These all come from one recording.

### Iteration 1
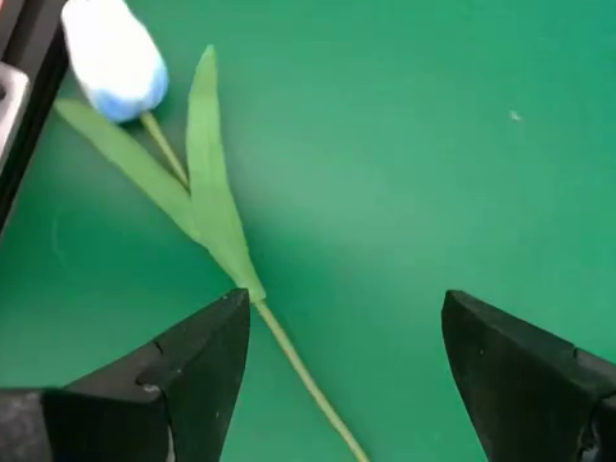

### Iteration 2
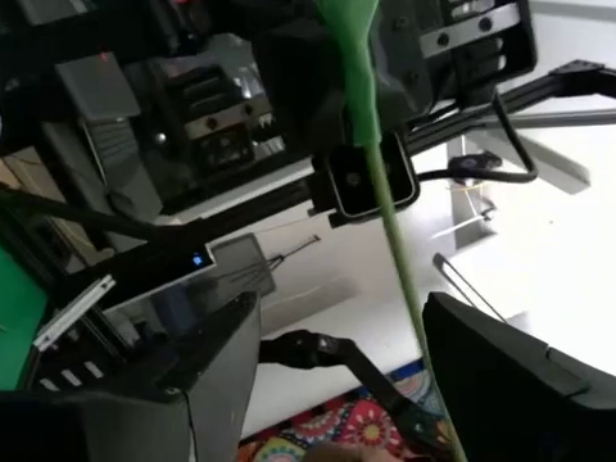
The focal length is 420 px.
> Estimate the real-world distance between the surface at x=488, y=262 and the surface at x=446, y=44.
338.9 cm
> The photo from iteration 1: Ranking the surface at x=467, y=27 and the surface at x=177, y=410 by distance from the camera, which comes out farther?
The surface at x=467, y=27
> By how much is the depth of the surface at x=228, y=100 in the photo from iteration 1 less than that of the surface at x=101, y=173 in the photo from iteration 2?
76.5 cm
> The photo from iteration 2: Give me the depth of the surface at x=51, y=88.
82.9 cm
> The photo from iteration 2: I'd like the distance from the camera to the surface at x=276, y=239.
327.8 cm
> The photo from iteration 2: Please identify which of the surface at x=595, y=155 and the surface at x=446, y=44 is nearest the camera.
The surface at x=446, y=44
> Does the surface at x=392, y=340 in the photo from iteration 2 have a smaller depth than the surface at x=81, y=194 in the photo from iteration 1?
No
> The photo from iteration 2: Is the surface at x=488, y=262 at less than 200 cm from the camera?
No
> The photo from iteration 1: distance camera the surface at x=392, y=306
23.2 cm
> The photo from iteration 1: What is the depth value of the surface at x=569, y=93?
24.6 cm
